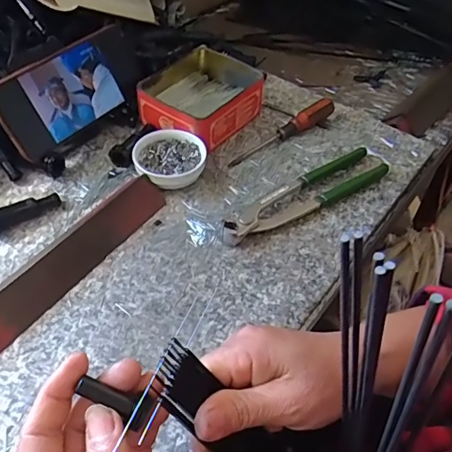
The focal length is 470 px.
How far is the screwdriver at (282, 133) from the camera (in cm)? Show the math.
Edge pixels: (227, 165), (333, 104)
Physical size across the line of sight: about 13.6 cm
Size in the image = sqrt((333 - 227)^2 + (165 - 104)^2) = 122 px
Distance from the camera = focal length * physical size / size in the image = 470 * 13.6 / 122 = 52.4 cm
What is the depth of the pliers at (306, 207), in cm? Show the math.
Edge pixels: (223, 236), (384, 159)
Physical size across the line of sight: about 17.6 cm
Size in the image = sqrt((384 - 223)^2 + (236 - 159)^2) = 178 px
Distance from the camera = focal length * physical size / size in the image = 470 * 17.6 / 178 = 46.5 cm
